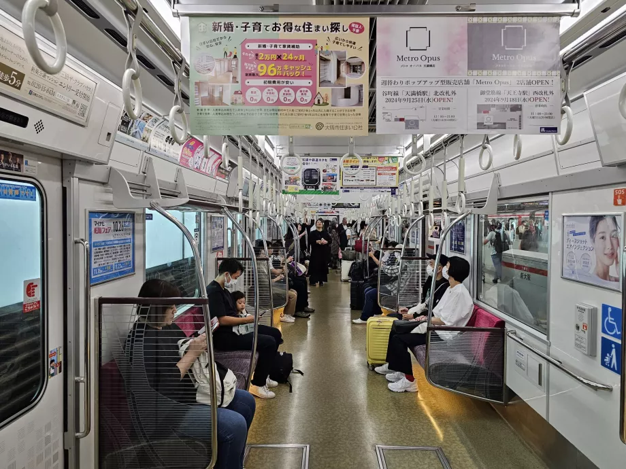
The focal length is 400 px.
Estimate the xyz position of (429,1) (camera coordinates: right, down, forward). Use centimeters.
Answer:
(76, -152, 260)

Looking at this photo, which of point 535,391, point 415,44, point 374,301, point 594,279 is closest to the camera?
point 415,44

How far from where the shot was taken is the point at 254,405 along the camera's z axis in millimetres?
3139

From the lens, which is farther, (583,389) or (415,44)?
(583,389)

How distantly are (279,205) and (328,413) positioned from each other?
14.4 feet

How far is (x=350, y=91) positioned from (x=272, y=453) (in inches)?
115

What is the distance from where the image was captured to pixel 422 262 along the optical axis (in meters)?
6.69

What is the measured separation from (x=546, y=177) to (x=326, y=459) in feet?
10.0

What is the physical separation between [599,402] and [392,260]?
188 inches

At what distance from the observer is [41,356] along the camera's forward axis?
237 cm

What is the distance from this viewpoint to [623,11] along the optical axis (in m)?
1.99

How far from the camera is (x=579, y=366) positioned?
9.90 ft

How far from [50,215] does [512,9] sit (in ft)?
9.16

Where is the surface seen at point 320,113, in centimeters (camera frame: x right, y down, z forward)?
(4, -62, 207)

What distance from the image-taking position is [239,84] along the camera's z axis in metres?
2.04

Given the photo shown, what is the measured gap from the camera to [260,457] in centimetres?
330

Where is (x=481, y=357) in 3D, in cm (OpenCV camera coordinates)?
(150, 109, 355)

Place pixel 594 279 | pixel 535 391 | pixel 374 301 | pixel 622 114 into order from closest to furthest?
pixel 622 114, pixel 594 279, pixel 535 391, pixel 374 301

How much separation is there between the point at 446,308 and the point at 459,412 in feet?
3.50

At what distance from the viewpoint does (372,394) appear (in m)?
4.53

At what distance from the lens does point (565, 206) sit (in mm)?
3260

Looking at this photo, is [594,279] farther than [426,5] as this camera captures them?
Yes

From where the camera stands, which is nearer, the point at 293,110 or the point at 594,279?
the point at 293,110
